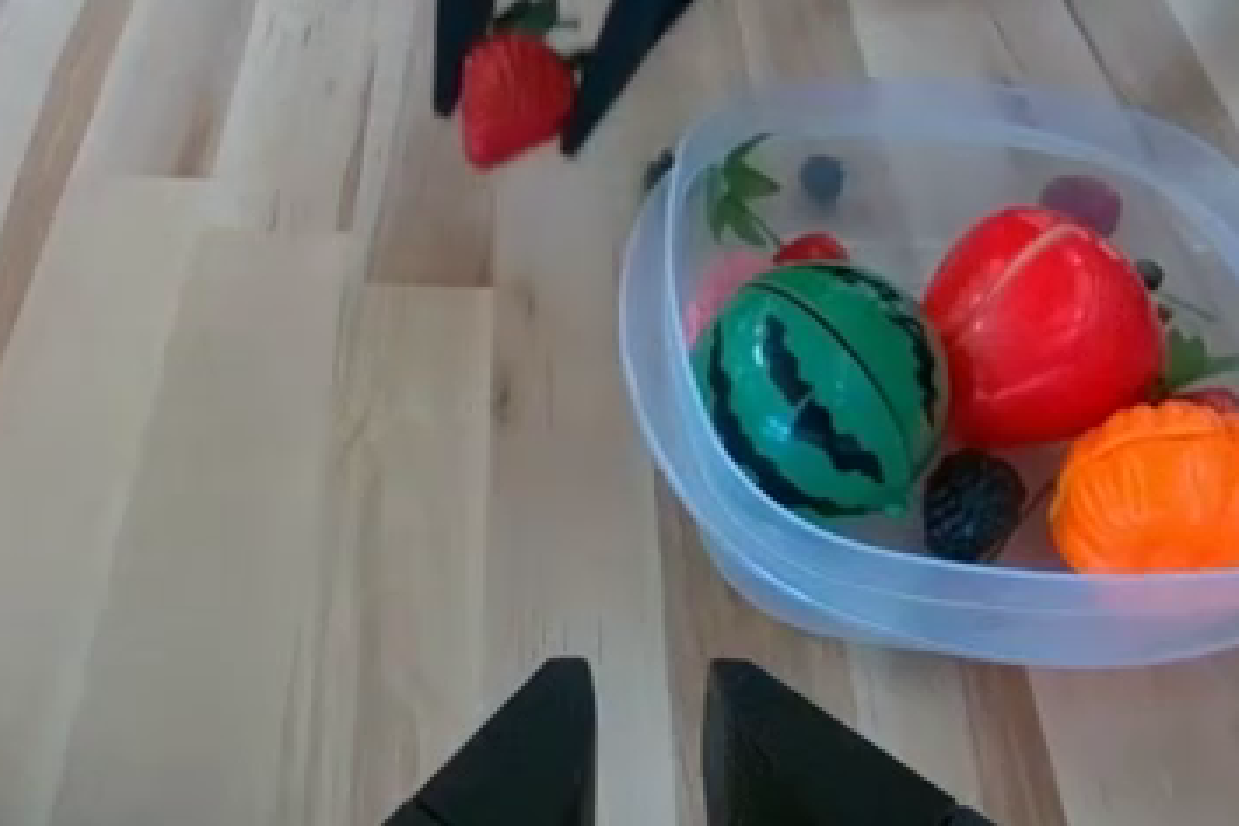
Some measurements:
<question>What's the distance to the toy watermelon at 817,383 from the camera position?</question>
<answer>23.9 centimetres.</answer>
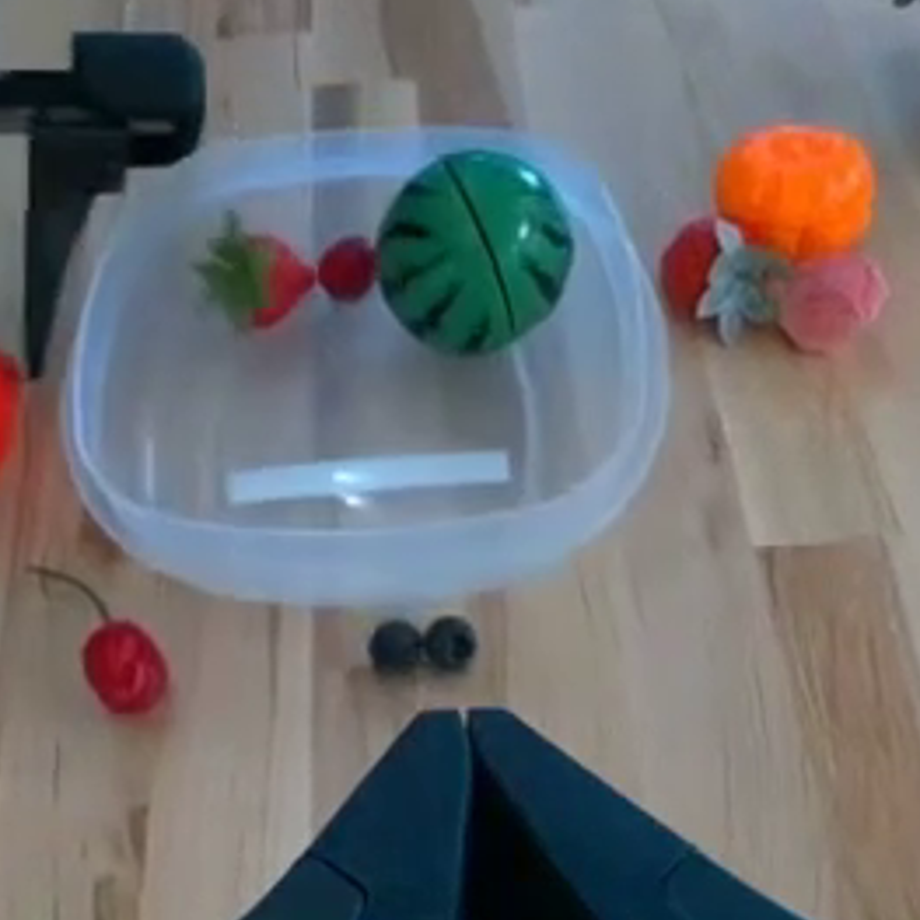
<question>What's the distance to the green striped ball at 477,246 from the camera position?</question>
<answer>33.6 centimetres.</answer>
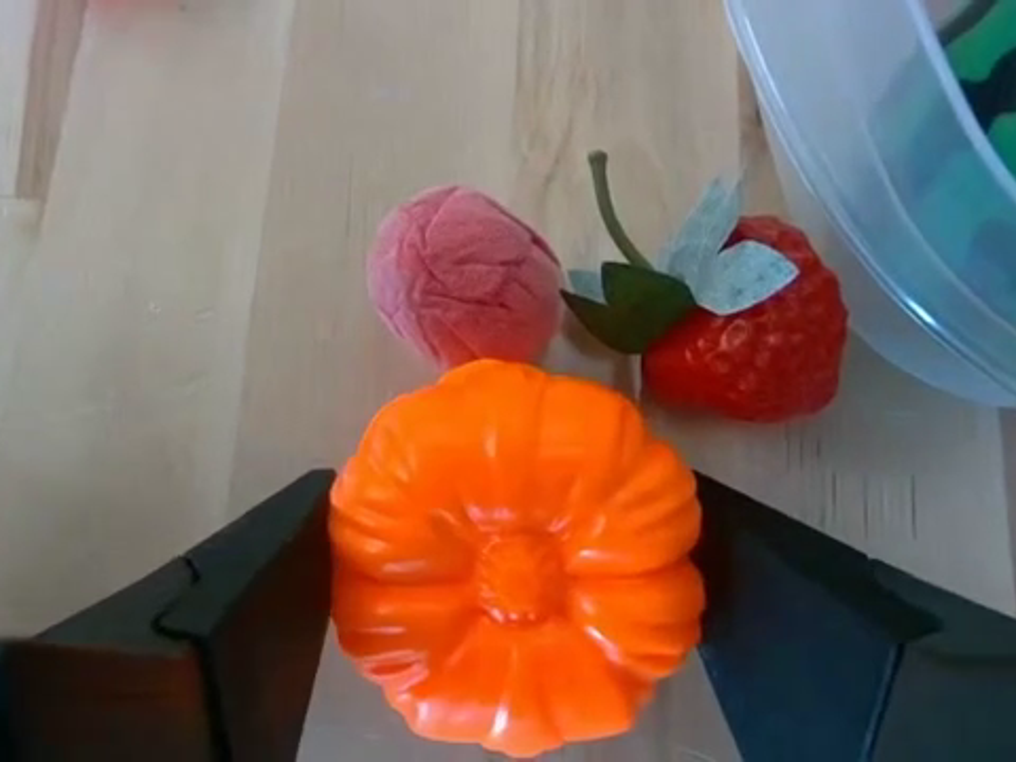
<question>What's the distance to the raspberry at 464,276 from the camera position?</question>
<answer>11.0 centimetres.</answer>
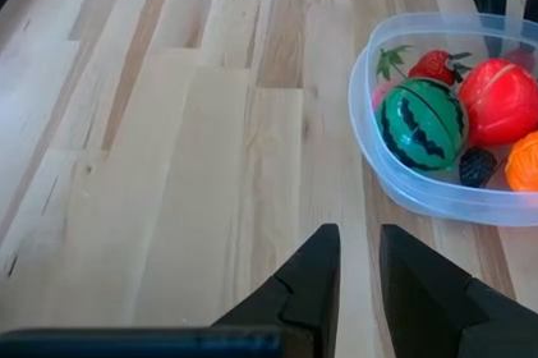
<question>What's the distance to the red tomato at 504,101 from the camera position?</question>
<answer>25.3 centimetres.</answer>
